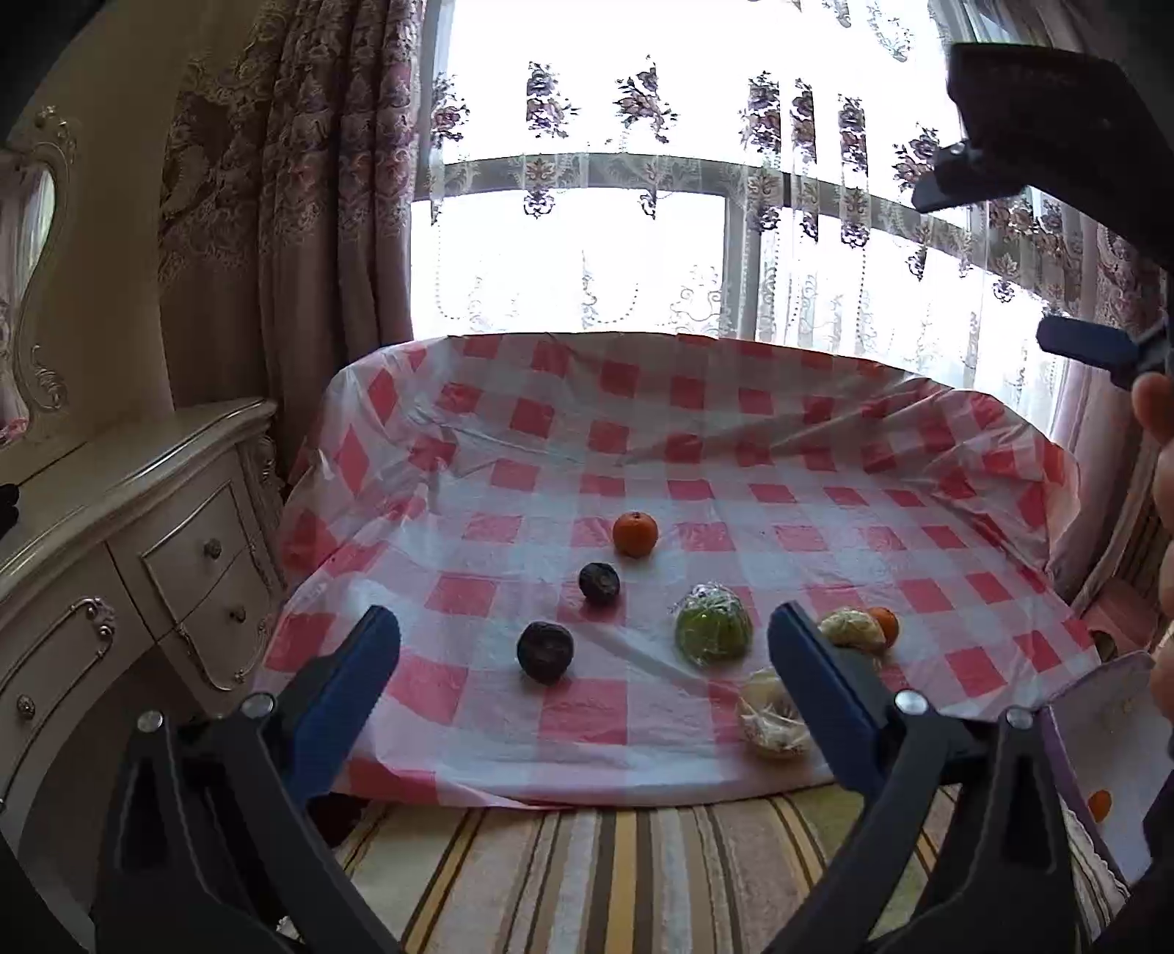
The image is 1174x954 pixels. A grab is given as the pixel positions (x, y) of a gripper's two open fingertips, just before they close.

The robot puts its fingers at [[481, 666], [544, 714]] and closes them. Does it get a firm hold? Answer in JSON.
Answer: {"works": false, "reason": "misses"}

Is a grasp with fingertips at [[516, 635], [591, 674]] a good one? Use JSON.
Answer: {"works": true}

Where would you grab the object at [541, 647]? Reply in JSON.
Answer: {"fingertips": [[503, 661], [587, 656]]}

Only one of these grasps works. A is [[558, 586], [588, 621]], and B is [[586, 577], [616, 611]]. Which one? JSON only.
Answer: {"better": "B", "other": "slips"}

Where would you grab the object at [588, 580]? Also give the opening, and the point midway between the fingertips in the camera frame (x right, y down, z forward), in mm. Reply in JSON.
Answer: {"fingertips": [[558, 607], [638, 580]], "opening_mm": 78, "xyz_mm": [13, 91, 373]}

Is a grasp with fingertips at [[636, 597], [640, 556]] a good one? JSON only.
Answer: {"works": false, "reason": "misses"}

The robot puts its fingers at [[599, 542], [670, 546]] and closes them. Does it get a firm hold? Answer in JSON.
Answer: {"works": true}

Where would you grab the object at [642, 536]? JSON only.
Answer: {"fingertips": [[595, 543], [673, 545]]}

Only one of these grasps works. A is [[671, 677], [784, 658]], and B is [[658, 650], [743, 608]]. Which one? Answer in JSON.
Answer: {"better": "B", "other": "misses"}

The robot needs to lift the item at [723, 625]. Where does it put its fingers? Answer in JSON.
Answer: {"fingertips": [[662, 624], [764, 647]]}

